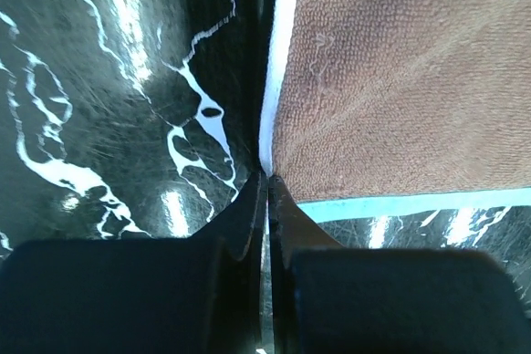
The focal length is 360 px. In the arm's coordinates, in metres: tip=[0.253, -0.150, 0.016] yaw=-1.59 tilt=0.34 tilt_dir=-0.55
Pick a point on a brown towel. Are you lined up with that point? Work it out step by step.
Brown towel: at (422, 87)
Spot straight below the gripper: (266, 174)
Error right in the image ≈ 0.061 m
Error up in the image ≈ 0.039 m
Image right, in the arm's axes = (cos(yaw), sin(yaw)) = (cos(-1.59), sin(-1.59)) = (-0.019, -1.000)
Image up, in the arm's axes = (-sin(yaw), cos(yaw)) = (1.000, -0.019)
Move = error right × image right + error up × image up = 0.061 × (-0.019, -1.000) + 0.039 × (1.000, -0.019) = (0.038, -0.062) m
Goal = tip + move = (0.253, -0.150) + (0.038, -0.062) = (0.291, -0.212) m
Length of the move = √(0.038² + (-0.062)²) = 0.073 m
Lined up (within 0.02 m)? 0.073 ≥ 0.02, so no
